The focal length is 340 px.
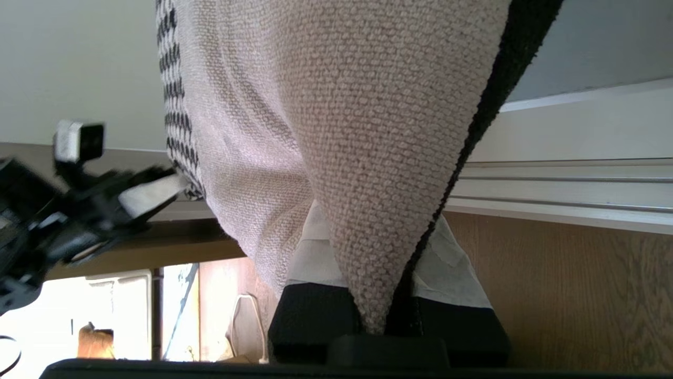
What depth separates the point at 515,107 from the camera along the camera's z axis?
1.944 ft

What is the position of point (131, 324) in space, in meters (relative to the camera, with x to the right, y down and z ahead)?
(-1.566, 1.020, 2.564)

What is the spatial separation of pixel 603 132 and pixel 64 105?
78.2 cm

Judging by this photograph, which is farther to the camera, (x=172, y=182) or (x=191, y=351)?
(x=191, y=351)

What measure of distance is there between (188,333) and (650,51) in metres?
2.57

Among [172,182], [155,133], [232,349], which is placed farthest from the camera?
[232,349]

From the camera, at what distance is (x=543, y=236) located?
2.075ft

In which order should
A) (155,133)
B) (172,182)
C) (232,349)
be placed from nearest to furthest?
(172,182)
(155,133)
(232,349)

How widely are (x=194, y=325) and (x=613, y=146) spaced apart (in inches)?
93.87

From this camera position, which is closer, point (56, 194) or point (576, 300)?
point (56, 194)

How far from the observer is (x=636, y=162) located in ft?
1.54

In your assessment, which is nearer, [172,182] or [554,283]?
[172,182]

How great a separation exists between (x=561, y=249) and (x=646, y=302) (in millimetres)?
133

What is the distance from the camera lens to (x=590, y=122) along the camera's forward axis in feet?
1.67

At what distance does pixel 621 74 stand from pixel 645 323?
0.38 metres

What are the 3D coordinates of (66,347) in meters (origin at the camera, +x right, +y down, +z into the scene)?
(-1.915, 1.114, 2.385)

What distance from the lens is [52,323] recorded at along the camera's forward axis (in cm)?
233.1

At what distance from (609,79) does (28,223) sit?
0.77m

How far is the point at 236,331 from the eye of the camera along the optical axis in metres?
1.79

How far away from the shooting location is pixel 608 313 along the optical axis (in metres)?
0.56

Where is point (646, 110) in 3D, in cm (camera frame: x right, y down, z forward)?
(42.1, -10.8, 45.7)

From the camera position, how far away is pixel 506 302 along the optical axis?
2.259ft

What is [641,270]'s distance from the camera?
52.4 cm
